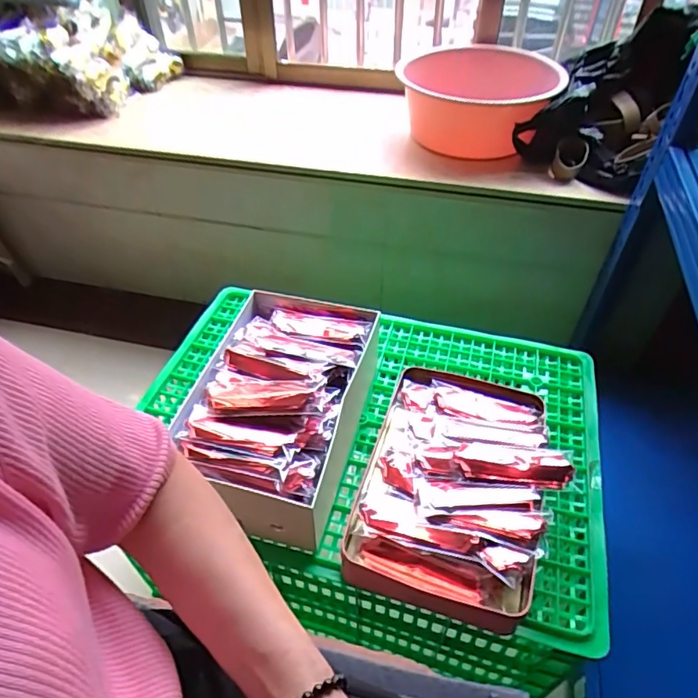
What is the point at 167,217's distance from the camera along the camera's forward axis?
1.398 metres

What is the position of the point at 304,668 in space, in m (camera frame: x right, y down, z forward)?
(-0.025, 0.180, 0.286)

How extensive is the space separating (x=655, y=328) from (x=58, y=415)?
1121 mm

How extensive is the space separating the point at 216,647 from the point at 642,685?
839 millimetres

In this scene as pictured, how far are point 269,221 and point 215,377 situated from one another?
0.698 metres

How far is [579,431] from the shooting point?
719 millimetres

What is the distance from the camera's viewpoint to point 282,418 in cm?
61.2

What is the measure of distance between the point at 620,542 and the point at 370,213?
837 mm

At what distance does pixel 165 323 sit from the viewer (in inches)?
61.00

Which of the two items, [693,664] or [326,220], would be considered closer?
[693,664]

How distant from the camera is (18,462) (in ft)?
0.754

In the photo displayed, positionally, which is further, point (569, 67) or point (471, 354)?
point (569, 67)

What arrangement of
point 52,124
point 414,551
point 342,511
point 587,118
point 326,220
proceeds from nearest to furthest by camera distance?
point 414,551
point 342,511
point 587,118
point 326,220
point 52,124

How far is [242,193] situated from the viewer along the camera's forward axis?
4.055 ft

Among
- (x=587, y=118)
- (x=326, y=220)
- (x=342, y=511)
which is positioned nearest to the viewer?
(x=342, y=511)

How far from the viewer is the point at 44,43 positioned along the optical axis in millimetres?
1321

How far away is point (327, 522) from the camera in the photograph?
0.635 m

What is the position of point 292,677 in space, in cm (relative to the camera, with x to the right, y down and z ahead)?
(-3.2, 18.3, 28.4)

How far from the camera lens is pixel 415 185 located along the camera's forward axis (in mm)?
1062

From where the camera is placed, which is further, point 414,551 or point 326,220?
point 326,220

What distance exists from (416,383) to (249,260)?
0.820 metres

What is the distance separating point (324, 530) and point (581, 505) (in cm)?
32.7

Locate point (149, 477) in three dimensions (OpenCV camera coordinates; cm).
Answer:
(-13.1, 8.5, 33.5)
